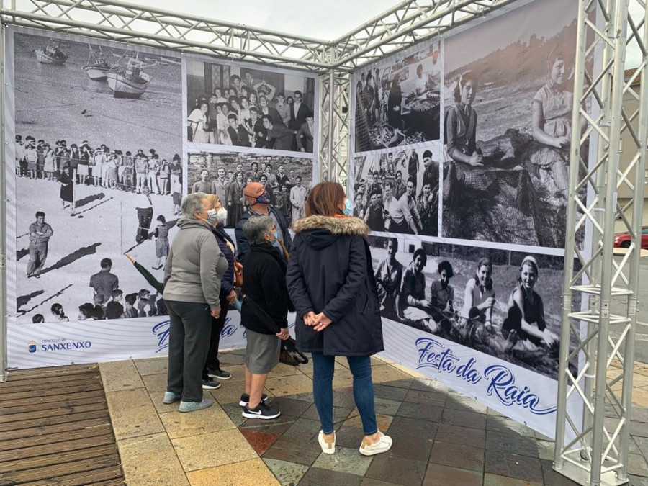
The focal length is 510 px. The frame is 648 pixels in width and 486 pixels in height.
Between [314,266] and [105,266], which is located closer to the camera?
[314,266]

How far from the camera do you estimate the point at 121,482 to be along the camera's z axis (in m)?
3.25

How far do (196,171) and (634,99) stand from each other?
4.43 metres

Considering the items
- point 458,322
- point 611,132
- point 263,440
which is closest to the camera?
point 611,132

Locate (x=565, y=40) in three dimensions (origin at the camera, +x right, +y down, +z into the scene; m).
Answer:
(1.77, -1.49, 3.75)

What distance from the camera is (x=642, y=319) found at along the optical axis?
8.87 m

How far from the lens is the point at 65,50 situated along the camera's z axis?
17.4 feet

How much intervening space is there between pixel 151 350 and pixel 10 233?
194 centimetres

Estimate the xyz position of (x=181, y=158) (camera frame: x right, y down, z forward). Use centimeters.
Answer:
(-165, -99, 592)

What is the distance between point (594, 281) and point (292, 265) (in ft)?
6.65

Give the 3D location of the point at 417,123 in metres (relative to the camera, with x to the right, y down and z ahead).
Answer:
(0.98, -1.24, 5.30)

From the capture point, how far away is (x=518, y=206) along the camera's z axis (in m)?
4.15

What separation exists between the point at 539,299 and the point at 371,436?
168 cm

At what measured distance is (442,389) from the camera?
4.99 meters

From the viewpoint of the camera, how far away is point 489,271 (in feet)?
14.5

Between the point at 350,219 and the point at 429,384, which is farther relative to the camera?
the point at 429,384

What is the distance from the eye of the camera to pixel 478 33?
4555mm

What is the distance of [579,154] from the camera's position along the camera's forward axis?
3.50m

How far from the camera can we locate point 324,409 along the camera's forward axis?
11.7 feet

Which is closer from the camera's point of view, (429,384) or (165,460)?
(165,460)

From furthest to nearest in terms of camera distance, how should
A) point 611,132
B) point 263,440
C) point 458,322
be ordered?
point 458,322 > point 263,440 > point 611,132

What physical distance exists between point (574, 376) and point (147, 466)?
3.09 meters

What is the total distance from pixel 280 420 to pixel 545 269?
243 centimetres
